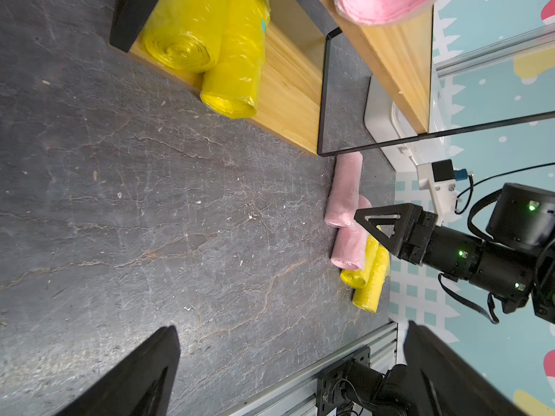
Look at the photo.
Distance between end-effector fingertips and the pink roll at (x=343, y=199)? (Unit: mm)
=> About 333 millimeters.
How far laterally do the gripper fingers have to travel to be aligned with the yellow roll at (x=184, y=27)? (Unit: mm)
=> Probably 80 millimeters left.
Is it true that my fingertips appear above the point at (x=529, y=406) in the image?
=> Yes.
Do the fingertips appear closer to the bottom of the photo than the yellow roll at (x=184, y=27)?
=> Yes.
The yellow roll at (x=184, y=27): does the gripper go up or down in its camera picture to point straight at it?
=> Direction: up.
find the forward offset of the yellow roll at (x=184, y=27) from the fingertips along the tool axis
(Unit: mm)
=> The yellow roll at (x=184, y=27): 160 millimeters.
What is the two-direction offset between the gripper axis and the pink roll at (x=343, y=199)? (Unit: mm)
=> Shift 95 millimeters right and 85 millimeters down.
